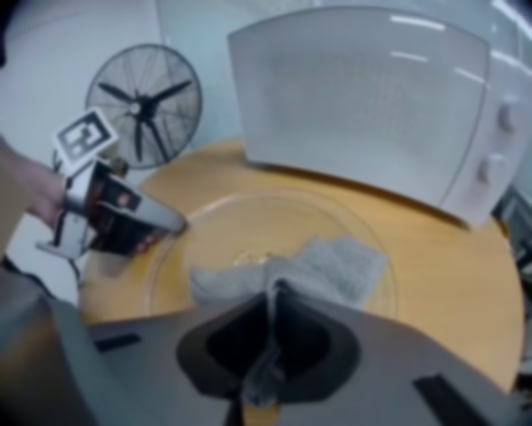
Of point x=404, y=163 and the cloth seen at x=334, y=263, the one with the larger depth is point x=404, y=163.
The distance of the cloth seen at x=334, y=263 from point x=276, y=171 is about 0.23 meters.
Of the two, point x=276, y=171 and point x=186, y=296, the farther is point x=276, y=171.
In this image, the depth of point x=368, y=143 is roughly 0.16 meters.
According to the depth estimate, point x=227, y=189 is 0.27 meters from the camera.
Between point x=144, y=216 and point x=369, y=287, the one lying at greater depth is point x=144, y=216.
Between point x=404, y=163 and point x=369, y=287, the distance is 0.17 meters.
